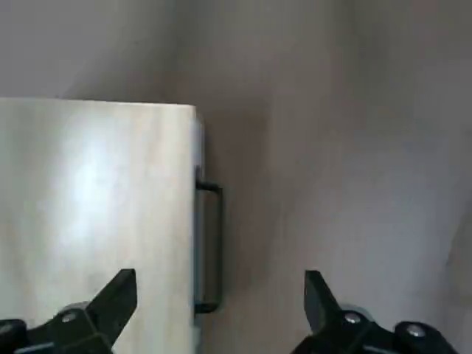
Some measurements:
approach-axis distance from the jaw tips to the dark bar handle near (220, 247) (inches) ... 13.4
L/R offset from the jaws to the dark bar handle near (220, 247) (inches; use signs: + is right) ... -1.0
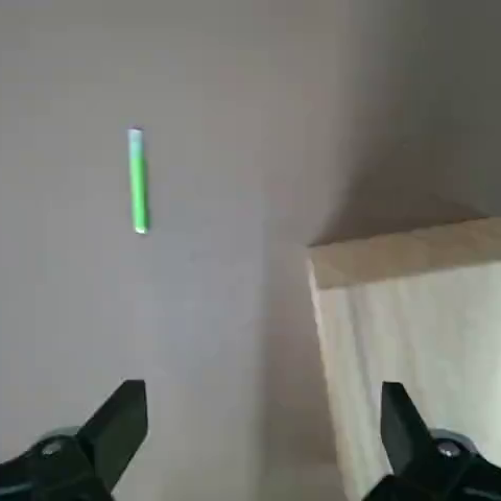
approach-axis distance from the jaw tips to the stick (inches) ... 15.2
L/R offset from the jaws to the stick (inches; positive means right) ... -7.6
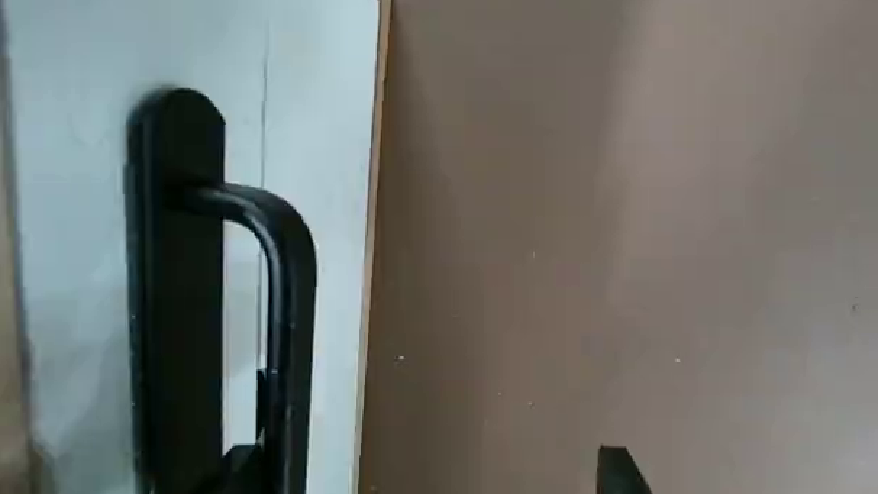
L/R offset from the jaws to the shut drawer near (176, 206) (inches; positive means right) ... -2.3
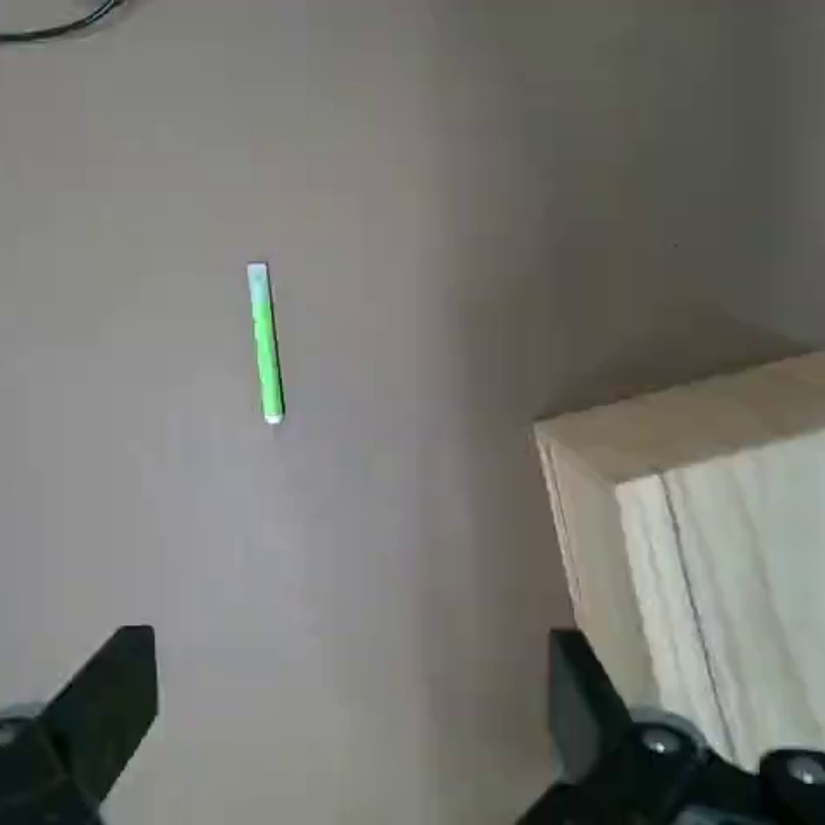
L/R offset from the jaws to the green stick (inches; use signs: + is right) ... -4.1
